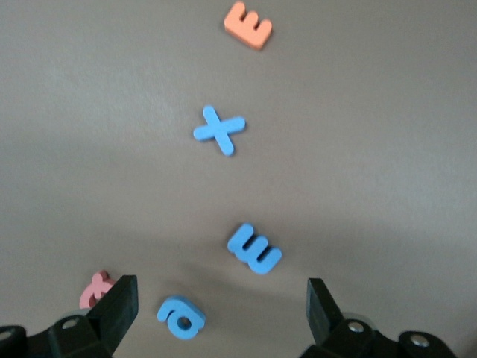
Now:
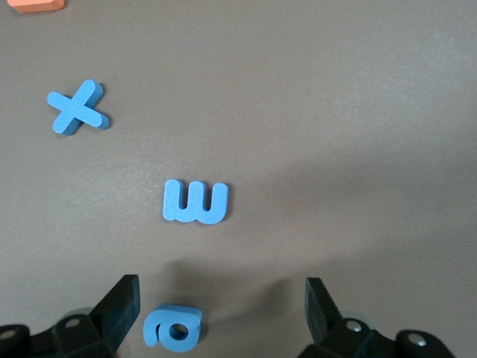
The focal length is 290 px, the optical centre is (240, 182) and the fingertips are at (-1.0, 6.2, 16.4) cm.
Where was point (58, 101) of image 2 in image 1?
[210, 116]
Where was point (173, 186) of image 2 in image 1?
[248, 231]
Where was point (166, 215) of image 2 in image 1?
[230, 246]
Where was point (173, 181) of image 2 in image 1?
[250, 228]
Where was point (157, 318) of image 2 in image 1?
[171, 306]
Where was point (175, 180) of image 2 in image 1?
[251, 227]
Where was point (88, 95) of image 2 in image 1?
[234, 128]
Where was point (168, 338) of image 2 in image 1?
[174, 324]
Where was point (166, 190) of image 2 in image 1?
[241, 231]
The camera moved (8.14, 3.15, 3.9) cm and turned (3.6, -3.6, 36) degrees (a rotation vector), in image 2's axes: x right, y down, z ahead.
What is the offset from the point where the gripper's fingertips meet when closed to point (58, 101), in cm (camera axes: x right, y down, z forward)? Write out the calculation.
In image 1: (210, 116)
Lens distortion: small
Without the rotation = (210, 116) rotated by (-3.6, 3.6, -36) degrees = (200, 158)
Disparity in x = 200 - 58 = 142 px
Pixels from centre = 200 - 240 = -40 px
Depth = (focal length * move right - pixels from centre * move ahead) / disparity = (290 * 8.14 - (-40) * 3.9) / 142 = (2360.6 - (-156)) / 142 = 2516.6 / 142 = 17.7 cm
Right of the camera ~ -11.3 cm
Down from the camera ~ -5.0 cm
Offset = (right, down, depth) - fingertips = (-11.3, -5.0, 17.7) - (-1.0, 6.2, 16.4) = (-10.3, -11.2, 1.3) cm
Between the fingers? no
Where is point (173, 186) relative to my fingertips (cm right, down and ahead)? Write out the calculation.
In image 1: (248, 231)
Lens distortion: small
Without the rotation = (248, 231) rotated by (-3.6, 3.6, -36) degrees = (299, 229)
Disparity in x = 299 - 173 = 126 px
Pixels from centre = 299 - 240 = 59 px
Depth = (focal length * move right - pixels from centre * move ahead) / disparity = (290 * 8.14 - 59 * 3.9) / 126 = (2360.6 - 230.1) / 126 = 2130.5 / 126 = 16.9 cm
Right of the camera = (x - centre x) * depth / focal length = (173 - 240) * 16.9 / 290 = -3.9 cm
Down from the camera = (y - centre y) * depth / focal length = (186 - 182) * 16.9 / 290 = 0.2 cm
Offset = (right, down, depth) - fingertips = (-3.9, 0.2, 16.9) - (-1.0, 6.2, 16.4) = (-2.9, -6.0, 0.5) cm
Between the fingers? no
